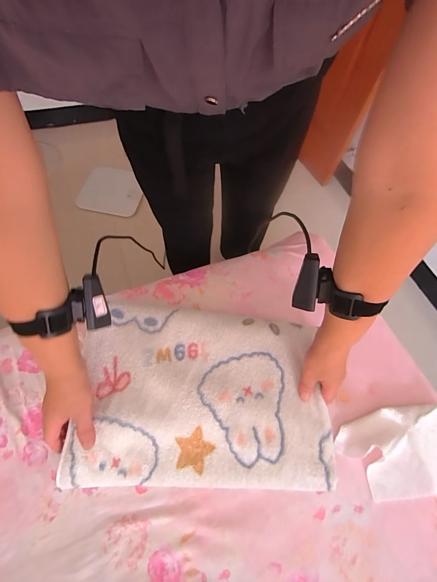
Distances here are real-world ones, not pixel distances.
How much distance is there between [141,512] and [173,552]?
6.7 centimetres

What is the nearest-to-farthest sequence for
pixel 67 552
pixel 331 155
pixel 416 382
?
pixel 67 552, pixel 416 382, pixel 331 155

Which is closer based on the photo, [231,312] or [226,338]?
[226,338]

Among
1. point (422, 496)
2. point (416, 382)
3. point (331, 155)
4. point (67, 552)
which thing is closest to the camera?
point (67, 552)

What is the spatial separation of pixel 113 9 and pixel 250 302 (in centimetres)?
46.1

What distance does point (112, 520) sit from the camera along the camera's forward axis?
1.298 feet

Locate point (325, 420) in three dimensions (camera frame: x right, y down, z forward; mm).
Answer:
(162, 195, 419)

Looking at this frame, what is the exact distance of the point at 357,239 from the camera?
279 millimetres

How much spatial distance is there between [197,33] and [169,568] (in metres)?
0.580

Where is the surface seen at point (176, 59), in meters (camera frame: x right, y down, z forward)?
(-0.029, -0.161, 0.194)

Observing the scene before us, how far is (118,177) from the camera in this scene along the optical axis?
1.252 metres

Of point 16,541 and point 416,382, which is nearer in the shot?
point 16,541

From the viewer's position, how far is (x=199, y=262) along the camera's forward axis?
82.0 cm

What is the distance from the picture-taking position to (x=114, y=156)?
4.001 ft

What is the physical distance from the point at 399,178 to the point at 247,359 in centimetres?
32.0

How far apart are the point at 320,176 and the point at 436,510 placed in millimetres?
1369

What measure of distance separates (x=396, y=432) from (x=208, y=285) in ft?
1.341

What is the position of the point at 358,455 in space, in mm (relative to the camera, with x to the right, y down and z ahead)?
(221, 260, 439)

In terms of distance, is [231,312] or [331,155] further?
[331,155]

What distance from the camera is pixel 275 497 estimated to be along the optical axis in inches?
16.43

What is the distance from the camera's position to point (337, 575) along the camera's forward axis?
15.25 inches

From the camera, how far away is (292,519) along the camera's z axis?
0.409 meters

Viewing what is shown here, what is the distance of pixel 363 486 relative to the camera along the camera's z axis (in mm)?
426
